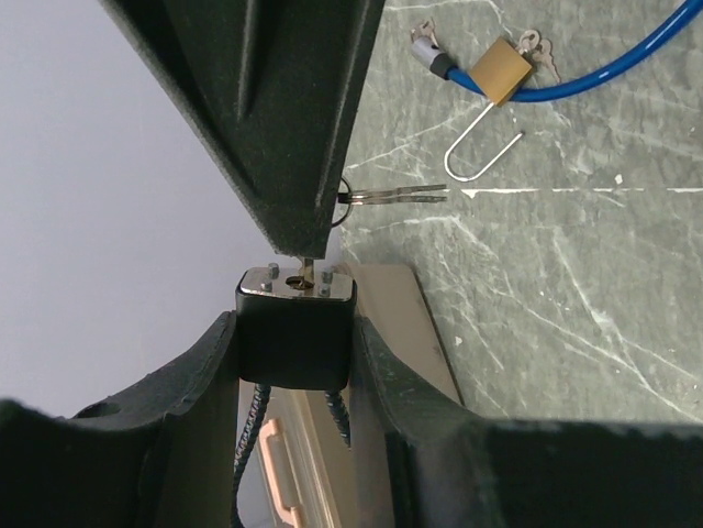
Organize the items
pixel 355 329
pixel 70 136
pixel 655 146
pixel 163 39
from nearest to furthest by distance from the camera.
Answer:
pixel 163 39 → pixel 355 329 → pixel 655 146 → pixel 70 136

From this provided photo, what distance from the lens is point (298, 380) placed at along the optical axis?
5.38 inches

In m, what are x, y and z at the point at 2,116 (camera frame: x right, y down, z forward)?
(-0.407, -0.173, 0.524)

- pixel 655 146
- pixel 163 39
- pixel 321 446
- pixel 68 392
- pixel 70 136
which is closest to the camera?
pixel 163 39

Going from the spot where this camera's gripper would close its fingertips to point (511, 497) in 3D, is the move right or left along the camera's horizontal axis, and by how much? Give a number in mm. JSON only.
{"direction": "right", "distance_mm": 27}

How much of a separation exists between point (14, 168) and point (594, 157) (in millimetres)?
623

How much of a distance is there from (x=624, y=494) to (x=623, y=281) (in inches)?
17.11

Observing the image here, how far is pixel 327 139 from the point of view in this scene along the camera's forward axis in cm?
10.4

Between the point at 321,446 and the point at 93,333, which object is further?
the point at 93,333

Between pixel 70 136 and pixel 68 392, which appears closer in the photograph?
pixel 70 136

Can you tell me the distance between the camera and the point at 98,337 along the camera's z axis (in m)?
0.611

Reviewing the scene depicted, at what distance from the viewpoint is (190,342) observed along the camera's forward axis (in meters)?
0.682

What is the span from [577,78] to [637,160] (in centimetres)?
9.2

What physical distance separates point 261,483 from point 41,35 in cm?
71.7

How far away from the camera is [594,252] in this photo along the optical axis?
43.0cm

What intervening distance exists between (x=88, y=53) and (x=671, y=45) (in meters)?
0.603

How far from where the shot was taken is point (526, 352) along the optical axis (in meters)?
0.502

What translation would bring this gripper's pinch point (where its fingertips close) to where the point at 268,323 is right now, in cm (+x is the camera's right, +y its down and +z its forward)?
(-0.7, -0.2, -1.9)

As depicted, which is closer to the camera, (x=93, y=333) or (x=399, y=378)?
(x=399, y=378)

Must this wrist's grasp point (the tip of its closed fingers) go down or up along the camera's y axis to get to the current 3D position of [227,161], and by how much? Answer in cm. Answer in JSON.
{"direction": "up", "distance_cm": 4.1}

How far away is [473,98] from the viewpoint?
1.718ft

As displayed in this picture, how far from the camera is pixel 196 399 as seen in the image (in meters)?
0.080

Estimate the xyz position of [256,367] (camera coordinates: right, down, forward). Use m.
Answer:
(-0.027, 0.030, 0.135)

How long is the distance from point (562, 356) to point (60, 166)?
609mm

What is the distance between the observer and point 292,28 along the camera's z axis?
95mm

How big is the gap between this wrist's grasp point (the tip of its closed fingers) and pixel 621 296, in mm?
361

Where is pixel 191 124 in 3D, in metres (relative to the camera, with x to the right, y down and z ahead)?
(-0.035, -0.030, 0.102)
